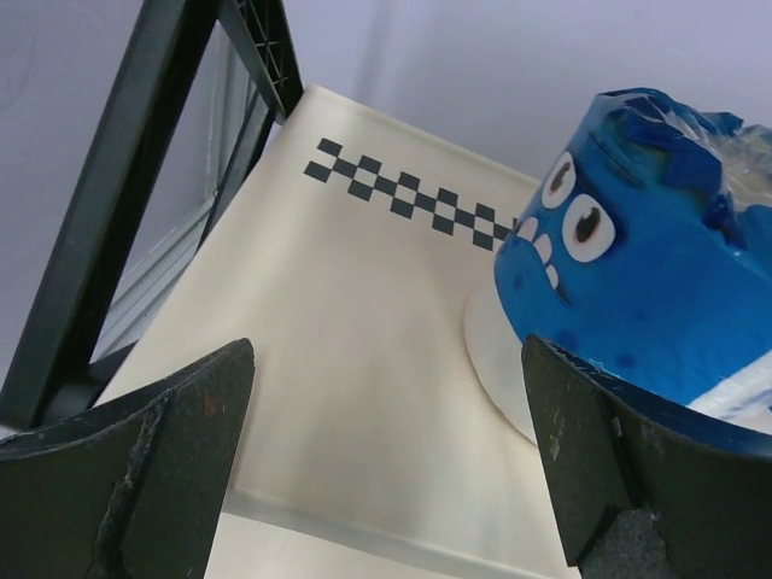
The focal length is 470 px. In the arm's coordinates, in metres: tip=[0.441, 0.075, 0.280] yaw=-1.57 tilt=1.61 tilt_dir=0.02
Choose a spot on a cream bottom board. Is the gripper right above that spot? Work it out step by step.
Cream bottom board: at (376, 449)
Spot straight below the gripper: (357, 401)
Offset right in the picture ≈ 0.008 m
Offset up in the picture ≈ -0.017 m
Picture right, in the arm's axes = (cos(yaw), sin(yaw)) = (cos(-1.57), sin(-1.57)) = (0.001, -1.000)
Picture up, in the arm's axes = (-sin(yaw), cos(yaw)) = (1.000, 0.001)
Move = offset right × picture right + offset up × picture up = 0.008 × (0.001, -1.000) + (-0.017) × (1.000, 0.001) = (-0.017, -0.008) m
Goal = tip + move = (0.441, 0.075) + (-0.017, -0.008) = (0.424, 0.067) m
Length of the move = √((-0.017)² + (-0.008)²) = 0.019 m
Lined up (within 0.02 m)? 0.019 < 0.02, so yes
